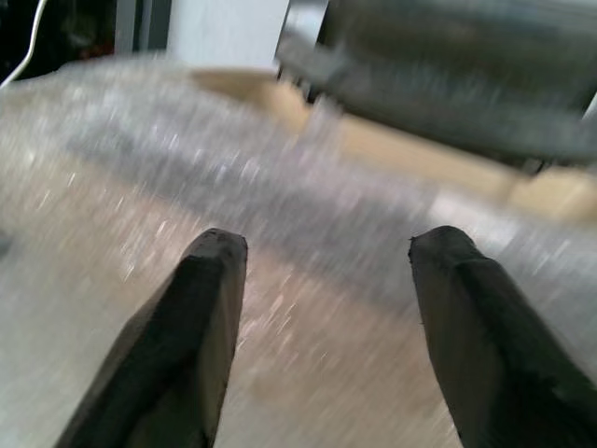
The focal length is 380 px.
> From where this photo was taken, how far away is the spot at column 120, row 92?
21.0 cm.
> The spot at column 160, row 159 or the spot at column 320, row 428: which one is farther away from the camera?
The spot at column 160, row 159.
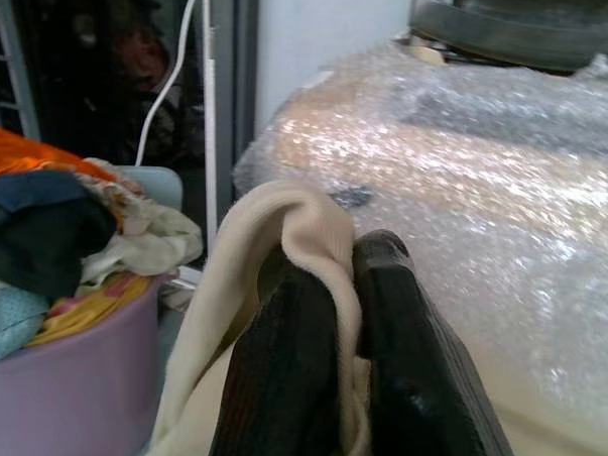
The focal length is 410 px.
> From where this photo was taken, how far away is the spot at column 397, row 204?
35.1 cm.
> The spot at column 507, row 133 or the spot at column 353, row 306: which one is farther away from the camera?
The spot at column 507, row 133.
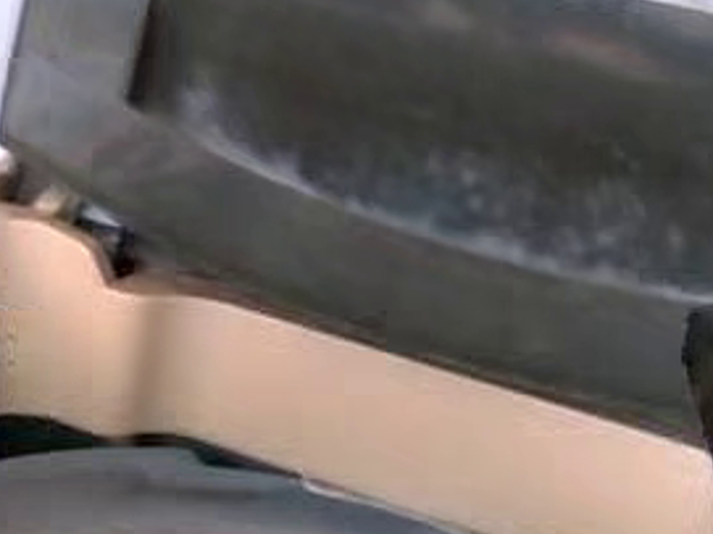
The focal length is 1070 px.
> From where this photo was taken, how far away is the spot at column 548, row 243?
44.0 cm.
